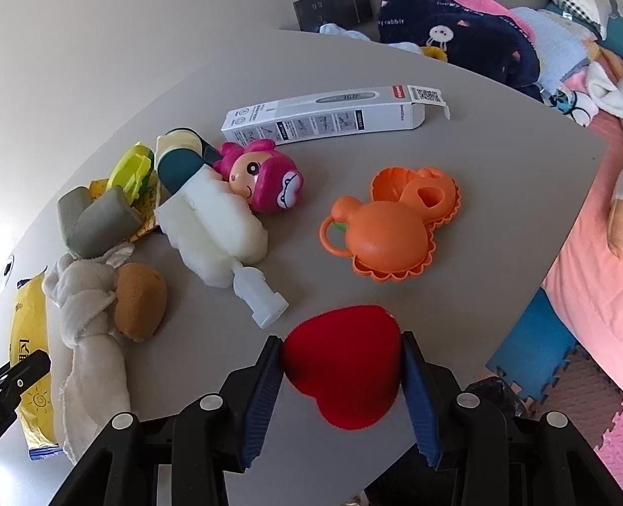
- Would you say the red heart @ <343, 362> or the spot at <110, 362> is farther from the camera?
= spot at <110, 362>
- Measure how far the spot at <110, 362> and the red heart @ <343, 362> are from each other. (Unit: centimetres) Just the number.
= 13.4
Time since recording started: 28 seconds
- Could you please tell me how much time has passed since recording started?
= 28 seconds
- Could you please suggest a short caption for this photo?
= Robot gripper above a cluttered table
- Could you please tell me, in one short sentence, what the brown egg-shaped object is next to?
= It is next to a pale, floppy plush toy.
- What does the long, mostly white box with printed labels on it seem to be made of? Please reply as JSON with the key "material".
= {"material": "cardboard"}
